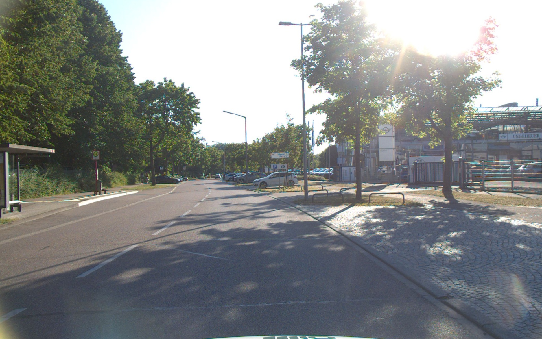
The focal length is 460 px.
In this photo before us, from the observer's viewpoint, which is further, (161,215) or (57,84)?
(57,84)

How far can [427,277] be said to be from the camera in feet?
21.2

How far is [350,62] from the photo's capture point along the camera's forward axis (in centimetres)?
2199

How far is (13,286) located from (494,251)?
303 inches

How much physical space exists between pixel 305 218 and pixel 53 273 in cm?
920

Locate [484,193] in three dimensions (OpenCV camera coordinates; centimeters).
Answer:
(1024, 125, 2228)

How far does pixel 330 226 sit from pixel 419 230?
2750mm

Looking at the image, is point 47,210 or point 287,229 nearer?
point 287,229

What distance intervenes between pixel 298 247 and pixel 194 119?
49.7 m

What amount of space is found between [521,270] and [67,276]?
669 centimetres

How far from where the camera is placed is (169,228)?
12.6m

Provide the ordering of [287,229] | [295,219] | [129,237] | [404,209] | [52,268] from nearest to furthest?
[52,268] → [129,237] → [287,229] → [295,219] → [404,209]

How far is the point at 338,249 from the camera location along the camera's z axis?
9033 mm

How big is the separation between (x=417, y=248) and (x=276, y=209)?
10800 mm

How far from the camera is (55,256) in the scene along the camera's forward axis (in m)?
8.74

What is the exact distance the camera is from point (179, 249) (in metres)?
9.04

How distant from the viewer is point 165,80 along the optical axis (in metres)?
58.0

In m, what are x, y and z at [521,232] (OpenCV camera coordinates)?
(5.38, 1.36, 9.97)

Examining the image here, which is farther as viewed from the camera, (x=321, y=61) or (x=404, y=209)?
(x=321, y=61)

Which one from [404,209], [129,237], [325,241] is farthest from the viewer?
[404,209]

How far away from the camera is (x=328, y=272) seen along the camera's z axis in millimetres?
6885

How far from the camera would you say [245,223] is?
13.5m

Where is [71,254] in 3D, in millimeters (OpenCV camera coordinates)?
(-3992, 1633, 8917)
